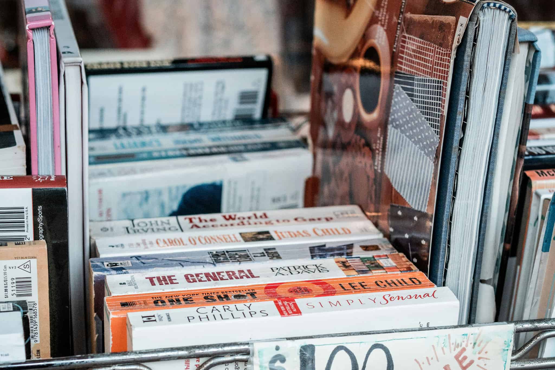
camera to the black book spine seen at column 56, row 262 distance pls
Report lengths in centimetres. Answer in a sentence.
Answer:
The distance between the lens and the black book spine seen at column 56, row 262 is 50.9 cm.
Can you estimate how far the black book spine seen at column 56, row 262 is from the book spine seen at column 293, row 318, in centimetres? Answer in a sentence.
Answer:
Taking depth into account, the book spine seen at column 293, row 318 and the black book spine seen at column 56, row 262 are 13.0 cm apart.
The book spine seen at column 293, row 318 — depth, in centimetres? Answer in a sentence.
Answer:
In this image, the depth of the book spine seen at column 293, row 318 is roughly 49.4 cm.
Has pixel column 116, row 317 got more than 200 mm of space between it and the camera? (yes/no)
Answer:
Yes
